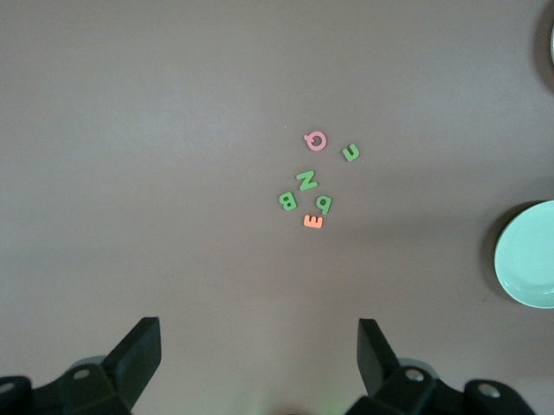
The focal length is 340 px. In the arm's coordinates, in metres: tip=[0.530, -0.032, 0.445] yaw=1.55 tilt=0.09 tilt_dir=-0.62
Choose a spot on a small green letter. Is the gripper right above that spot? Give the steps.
Small green letter: pixel (287, 201)
Spot straight below the gripper: (286, 205)
Offset right in the picture ≈ 0.002 m
Offset up in the picture ≈ 0.008 m
Picture right, in the arm's axes = (cos(yaw), sin(yaw)) = (cos(1.55), sin(1.55)) = (0.021, 1.000)
Picture up, in the arm's axes = (-sin(yaw), cos(yaw)) = (-1.000, 0.021)
Move = offset right × picture right + offset up × picture up = 0.002 × (0.021, 1.000) + 0.008 × (-1.000, 0.021) = (-0.008, 0.002) m
Goal = tip + move = (0.530, -0.032) + (-0.008, 0.002) = (0.522, -0.030) m
Length of the move = √((-0.008)² + 0.002²) = 0.008 m
Lined up (within 0.02 m)? 0.008 < 0.02, so yes
